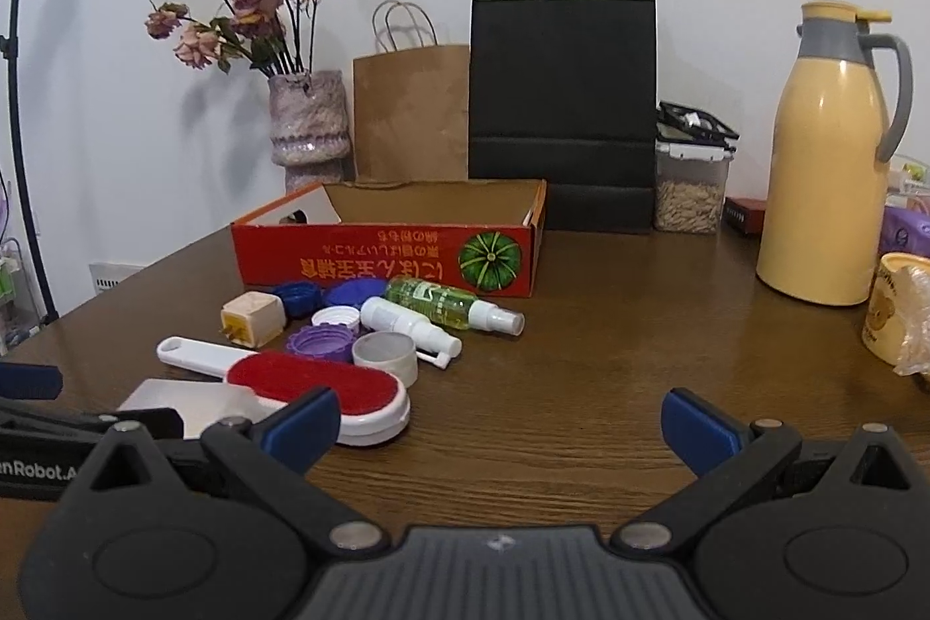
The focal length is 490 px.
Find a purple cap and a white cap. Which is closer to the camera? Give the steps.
Purple cap: pixel (330, 342), depth ≈ 35.1 cm
White cap: pixel (485, 315), depth ≈ 38.9 cm
Depths: 35.1 < 38.9
Closer: purple cap
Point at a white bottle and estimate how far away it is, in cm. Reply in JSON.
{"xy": [381, 315], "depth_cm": 38.2}
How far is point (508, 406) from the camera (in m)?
0.312
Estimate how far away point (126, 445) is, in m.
0.066
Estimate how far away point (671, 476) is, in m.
0.246
